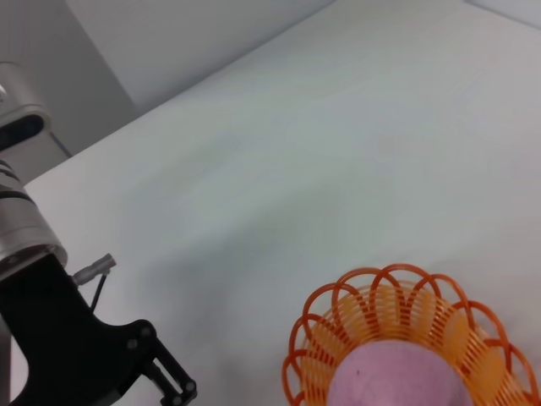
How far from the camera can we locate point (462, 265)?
358 millimetres

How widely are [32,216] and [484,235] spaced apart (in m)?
0.304

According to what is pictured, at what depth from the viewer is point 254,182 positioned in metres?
0.511

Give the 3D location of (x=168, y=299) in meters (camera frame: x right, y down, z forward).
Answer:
(-0.092, 0.082, 0.441)

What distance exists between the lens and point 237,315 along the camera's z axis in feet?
1.316

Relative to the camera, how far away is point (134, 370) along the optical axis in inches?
10.83

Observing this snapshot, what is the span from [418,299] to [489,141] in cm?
18.2

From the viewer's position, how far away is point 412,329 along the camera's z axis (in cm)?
32.3

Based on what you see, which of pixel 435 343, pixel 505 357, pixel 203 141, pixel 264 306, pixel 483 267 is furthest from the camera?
pixel 203 141

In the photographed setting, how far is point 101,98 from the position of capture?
82.7 centimetres

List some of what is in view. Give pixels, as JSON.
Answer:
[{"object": "peach", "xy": [393, 376]}, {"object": "basket", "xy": [330, 309]}]

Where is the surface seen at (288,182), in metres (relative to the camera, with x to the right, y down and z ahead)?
(0.012, -0.021, 0.491)

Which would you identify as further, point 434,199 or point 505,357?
point 434,199

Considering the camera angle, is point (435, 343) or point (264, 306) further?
point (264, 306)

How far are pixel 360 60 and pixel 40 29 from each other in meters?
0.492

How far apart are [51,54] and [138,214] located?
0.405 meters

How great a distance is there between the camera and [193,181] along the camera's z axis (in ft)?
1.809

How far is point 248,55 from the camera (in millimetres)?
715
